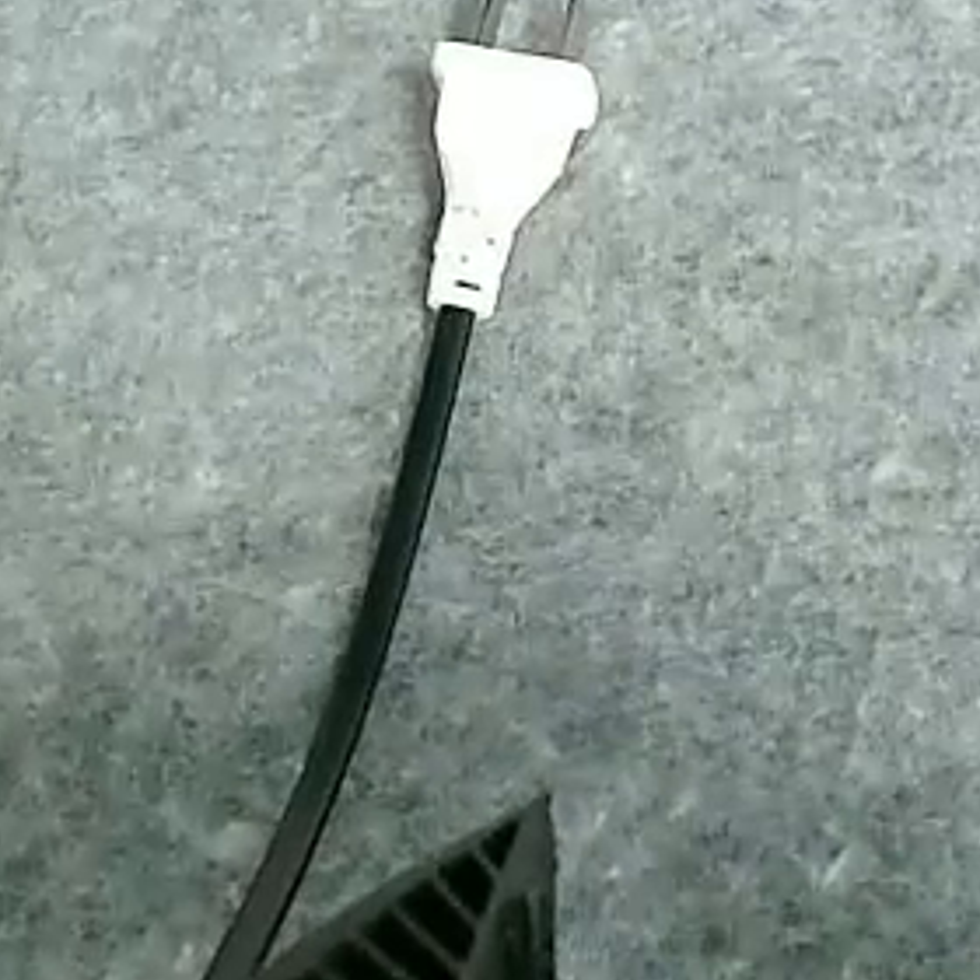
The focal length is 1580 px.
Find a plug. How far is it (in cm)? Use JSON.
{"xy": [516, 110], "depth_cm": 23.0}
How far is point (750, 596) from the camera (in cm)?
21.6
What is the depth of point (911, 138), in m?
0.235
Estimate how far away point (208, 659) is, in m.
0.219
